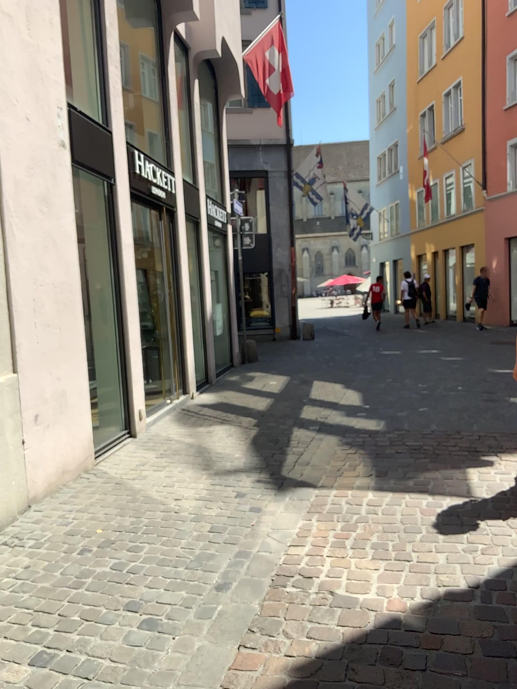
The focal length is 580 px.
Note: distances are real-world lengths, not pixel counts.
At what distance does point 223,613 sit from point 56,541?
1212mm

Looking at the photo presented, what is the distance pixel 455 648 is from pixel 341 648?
0.40m

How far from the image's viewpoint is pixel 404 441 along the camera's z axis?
4672mm

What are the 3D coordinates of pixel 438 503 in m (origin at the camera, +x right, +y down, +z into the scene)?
(1.06, 0.95, 3.43)

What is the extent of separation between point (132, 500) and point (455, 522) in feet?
6.57

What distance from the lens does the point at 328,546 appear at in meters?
2.99

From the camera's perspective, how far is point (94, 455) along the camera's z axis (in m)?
4.80

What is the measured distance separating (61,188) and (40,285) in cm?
79

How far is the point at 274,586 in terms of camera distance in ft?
8.65

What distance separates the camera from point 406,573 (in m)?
2.65

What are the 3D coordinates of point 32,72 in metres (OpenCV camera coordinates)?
(-1.48, -1.76, 3.78)

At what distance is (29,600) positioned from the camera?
102 inches

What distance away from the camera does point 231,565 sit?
2877 millimetres

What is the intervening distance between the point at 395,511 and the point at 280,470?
1.09m

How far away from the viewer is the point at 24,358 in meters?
3.63

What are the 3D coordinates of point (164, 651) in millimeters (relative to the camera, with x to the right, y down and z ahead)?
(-364, 1180, 2215)

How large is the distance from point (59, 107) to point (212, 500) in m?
2.99

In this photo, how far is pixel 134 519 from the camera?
136 inches
